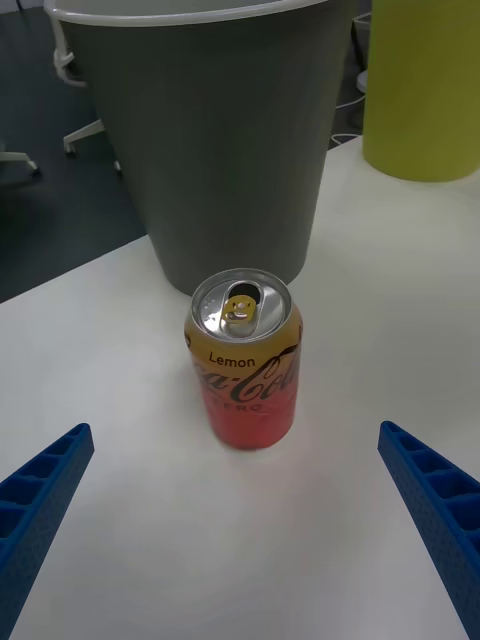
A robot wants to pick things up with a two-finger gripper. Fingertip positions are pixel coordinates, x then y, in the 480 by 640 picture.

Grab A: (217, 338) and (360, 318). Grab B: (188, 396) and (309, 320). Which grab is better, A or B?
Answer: B

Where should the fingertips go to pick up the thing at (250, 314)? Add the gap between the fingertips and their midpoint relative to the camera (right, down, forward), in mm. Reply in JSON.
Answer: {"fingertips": [[171, 353], [319, 337]], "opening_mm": 85, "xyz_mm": [4, 13, 225]}

